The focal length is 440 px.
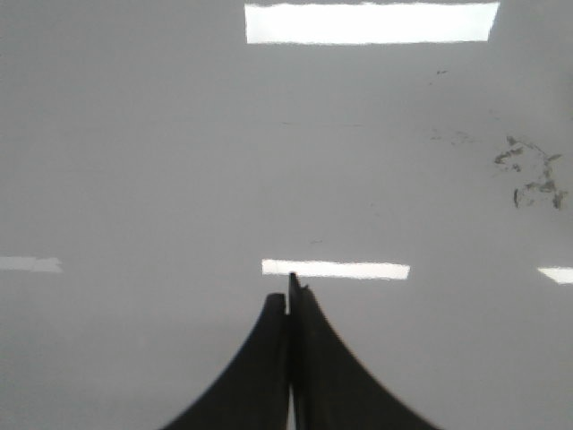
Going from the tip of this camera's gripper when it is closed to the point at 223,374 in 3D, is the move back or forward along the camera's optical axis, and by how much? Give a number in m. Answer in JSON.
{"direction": "back", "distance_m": 0.040}

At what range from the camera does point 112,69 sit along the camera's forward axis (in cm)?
37.7

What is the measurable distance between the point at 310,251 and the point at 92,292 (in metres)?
0.17

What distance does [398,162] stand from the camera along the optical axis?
35.2 cm

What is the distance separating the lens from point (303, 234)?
343mm

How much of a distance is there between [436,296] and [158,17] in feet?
1.06

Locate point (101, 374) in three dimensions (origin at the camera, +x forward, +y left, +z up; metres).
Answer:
(0.329, 0.135, -0.125)

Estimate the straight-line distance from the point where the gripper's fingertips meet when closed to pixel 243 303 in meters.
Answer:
0.23

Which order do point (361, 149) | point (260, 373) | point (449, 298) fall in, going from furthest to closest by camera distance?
point (361, 149)
point (449, 298)
point (260, 373)

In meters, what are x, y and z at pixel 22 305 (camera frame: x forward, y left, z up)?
(0.341, 0.200, -0.077)

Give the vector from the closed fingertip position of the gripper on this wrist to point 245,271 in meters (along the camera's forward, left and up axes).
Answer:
(0.222, 0.032, -0.020)

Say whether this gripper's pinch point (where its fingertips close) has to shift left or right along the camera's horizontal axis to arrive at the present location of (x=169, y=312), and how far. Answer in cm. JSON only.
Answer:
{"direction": "left", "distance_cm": 8.9}

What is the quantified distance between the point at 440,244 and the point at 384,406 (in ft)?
0.96

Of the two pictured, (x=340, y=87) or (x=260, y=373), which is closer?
(x=260, y=373)

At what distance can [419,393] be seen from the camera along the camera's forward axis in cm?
31.9

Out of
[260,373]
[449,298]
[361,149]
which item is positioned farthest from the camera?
[361,149]

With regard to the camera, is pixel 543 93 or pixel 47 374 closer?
pixel 47 374

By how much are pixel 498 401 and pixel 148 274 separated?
0.27 meters

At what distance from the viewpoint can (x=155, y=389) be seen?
0.33 m

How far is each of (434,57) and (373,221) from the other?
0.15 m

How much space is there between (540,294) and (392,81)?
0.20m

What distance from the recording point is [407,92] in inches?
14.32

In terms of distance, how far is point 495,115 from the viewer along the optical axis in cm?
35.7

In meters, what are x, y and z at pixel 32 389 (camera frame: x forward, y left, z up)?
(0.330, 0.186, -0.137)

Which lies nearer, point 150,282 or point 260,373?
point 260,373

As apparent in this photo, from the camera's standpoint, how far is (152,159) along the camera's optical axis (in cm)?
36.1

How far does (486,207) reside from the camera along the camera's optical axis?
0.34 metres
